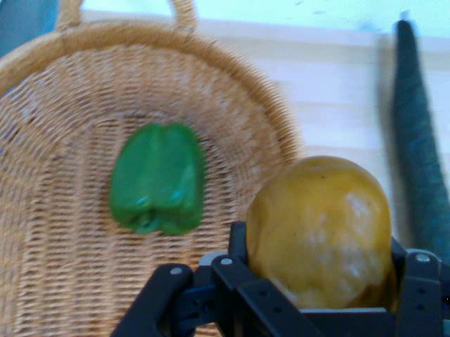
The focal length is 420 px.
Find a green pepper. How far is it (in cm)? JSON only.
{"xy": [158, 179], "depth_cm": 30.5}
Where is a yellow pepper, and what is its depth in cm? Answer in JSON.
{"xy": [320, 228], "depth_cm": 13.8}
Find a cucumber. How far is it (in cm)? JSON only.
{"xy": [419, 133], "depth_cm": 38.4}
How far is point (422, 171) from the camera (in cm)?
37.2
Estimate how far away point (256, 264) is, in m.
0.144
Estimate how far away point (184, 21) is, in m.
0.350
